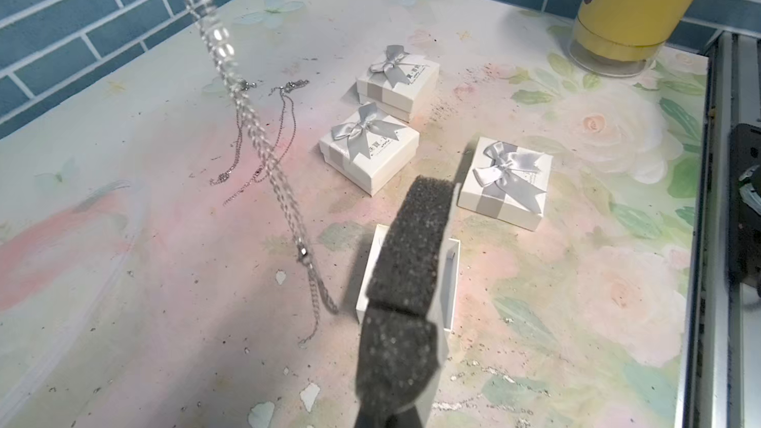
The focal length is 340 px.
1. What's the minimum gripper opening that fits around the white jewelry box at (488, 200)? Reply in plain English.
Side to side, the width of the white jewelry box at (488, 200) is about 7 cm.
2. In this picture, how far from the camera is the white jewelry box at (488, 200)? Reply in plain English.
The depth of the white jewelry box at (488, 200) is 32 cm.
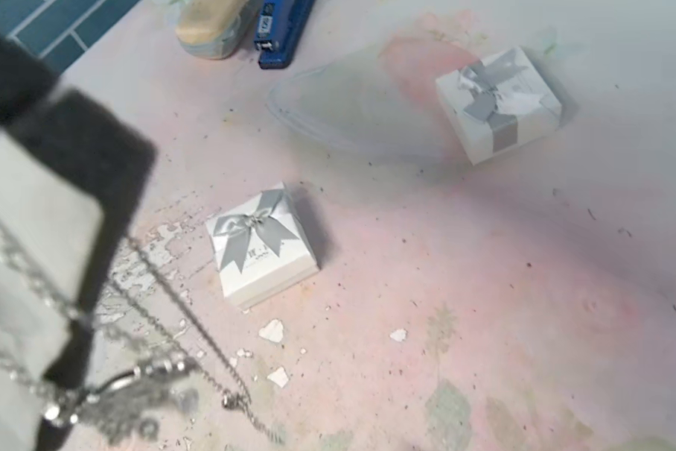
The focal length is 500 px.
3. What's the minimum gripper opening that fits around the box at (499, 101)? Reply in plain English.
Side to side, the width of the box at (499, 101) is about 8 cm.
4. In this picture, how far from the camera is the box at (499, 101)? Reply in plain English.
The depth of the box at (499, 101) is 41 cm.
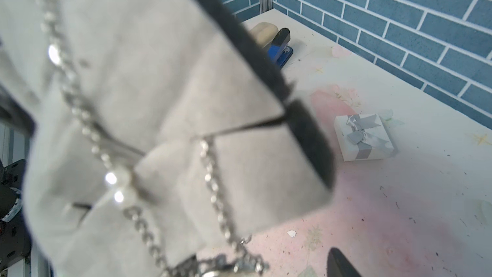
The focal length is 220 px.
5. In this picture, how far from the camera is the box? Reply in plain English.
The depth of the box is 37 cm.
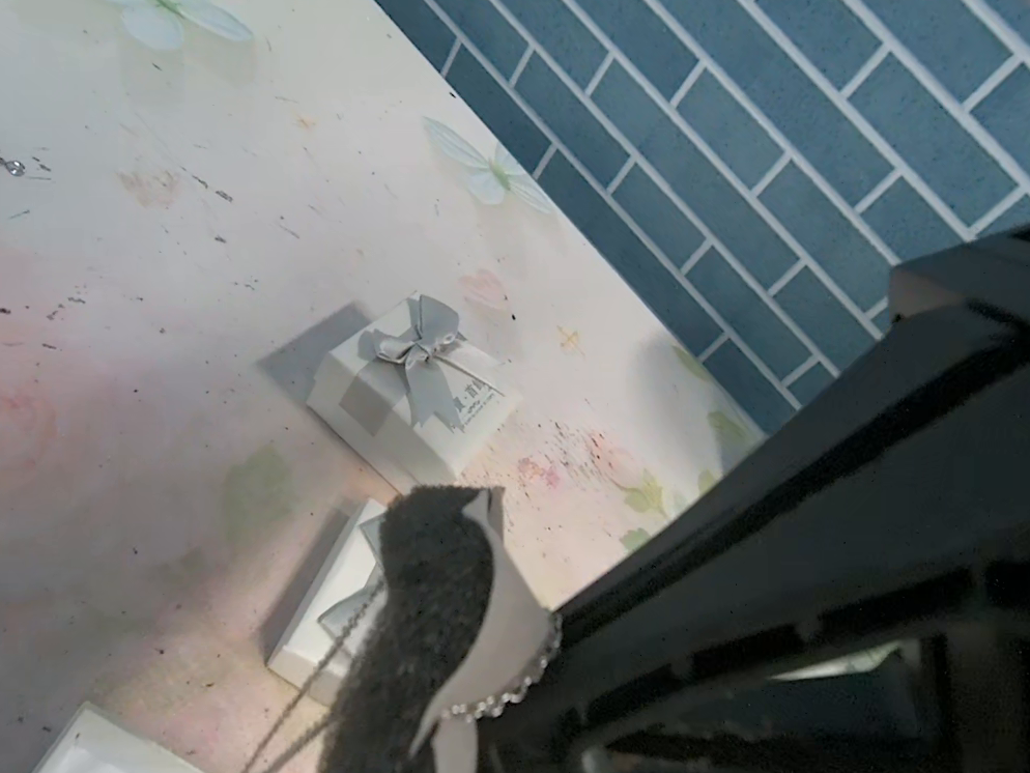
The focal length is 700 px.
6. In this picture, how far from the camera is the box at (416, 410)? Reply in plain English.
The depth of the box at (416, 410) is 30 cm.
